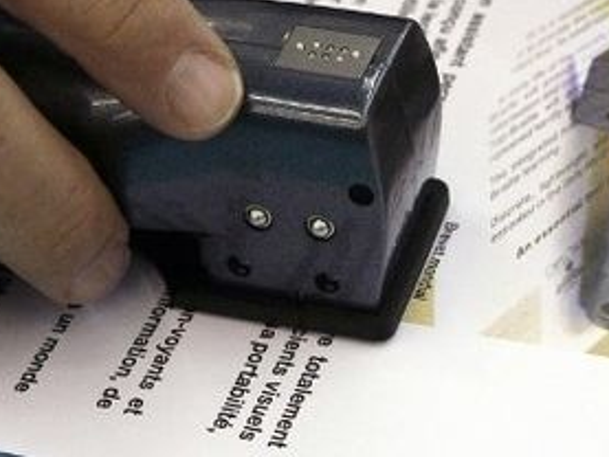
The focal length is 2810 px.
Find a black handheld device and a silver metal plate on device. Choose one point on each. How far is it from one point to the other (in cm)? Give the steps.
Black handheld device: pixel (273, 168), depth ≈ 52.3 cm
Silver metal plate on device: pixel (326, 51), depth ≈ 52.1 cm
Difference in the image plane ≈ 2.4 cm
Depth difference = 52.3 - 52.1 = 0.2 cm
Total distance = √(difference in the image plane² + depth difference²) = √(2.4² + 0.2²) = 2.4 cm
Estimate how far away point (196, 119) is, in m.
0.515
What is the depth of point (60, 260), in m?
0.532
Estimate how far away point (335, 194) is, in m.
0.524
